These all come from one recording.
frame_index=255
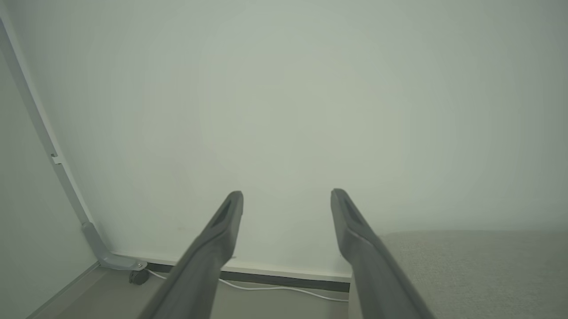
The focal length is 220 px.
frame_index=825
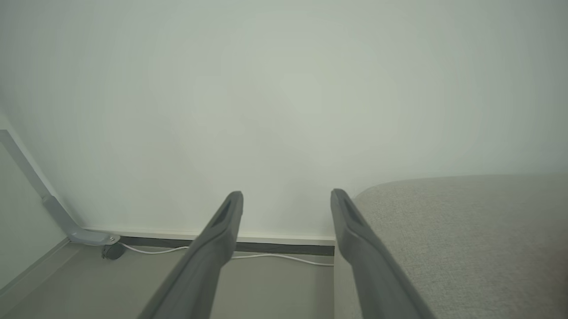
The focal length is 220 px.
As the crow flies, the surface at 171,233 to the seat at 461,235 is 0.770 meters.
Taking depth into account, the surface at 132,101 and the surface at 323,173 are 0.485 meters apart.
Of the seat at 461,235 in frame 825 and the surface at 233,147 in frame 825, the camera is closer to the seat at 461,235 in frame 825.
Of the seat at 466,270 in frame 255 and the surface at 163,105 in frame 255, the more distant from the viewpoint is the surface at 163,105 in frame 255.
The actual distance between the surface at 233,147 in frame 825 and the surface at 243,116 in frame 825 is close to 0.085 meters.
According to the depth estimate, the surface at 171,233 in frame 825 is 0.726 meters from the camera.
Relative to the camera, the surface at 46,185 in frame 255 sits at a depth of 0.660 meters.
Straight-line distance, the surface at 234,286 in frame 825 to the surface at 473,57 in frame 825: 0.733 meters.
